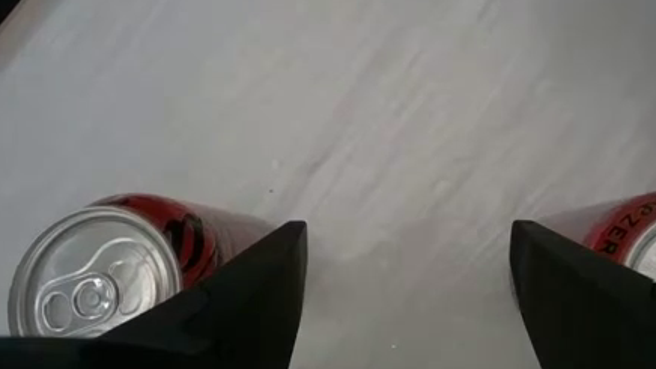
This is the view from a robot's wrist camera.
Question: If you measured from the camera, would the spot at (500,247) or the red can near (115,267) be closer?
Answer: The red can near (115,267)

Question: please estimate depth for the spot at (376,312)
I need it in cm. A rough figure will do. Spell it out.
Answer: Twenty-six centimetres

Question: What is the true 3D distance from the red can near (115,267) to the spot at (376,312) (cm)? A rough figure will do. Spell it out.
Answer: Fifteen centimetres

Question: Kindly provide the distance between the spot at (71,172) and the spot at (419,70). I need it in cm. A rough figure will do. Spell it out.
Answer: Twenty-one centimetres

